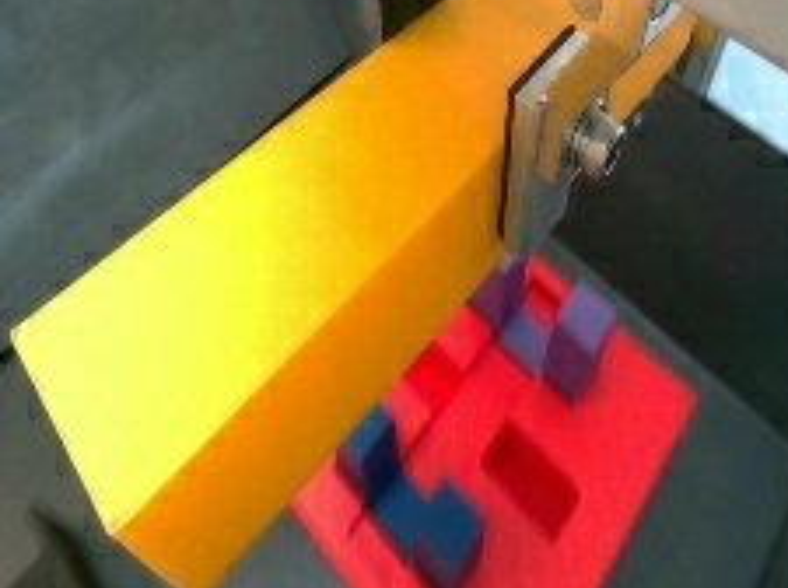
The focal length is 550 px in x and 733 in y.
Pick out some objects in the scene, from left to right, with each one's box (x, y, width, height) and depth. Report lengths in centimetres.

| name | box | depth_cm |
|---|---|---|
| blue block | [336, 406, 63, 98] | 32.2 |
| blue block | [375, 472, 52, 88] | 36.6 |
| purple block | [469, 256, 56, 76] | 38.4 |
| purple block | [501, 308, 49, 70] | 42.1 |
| purple block | [543, 284, 73, 118] | 34.9 |

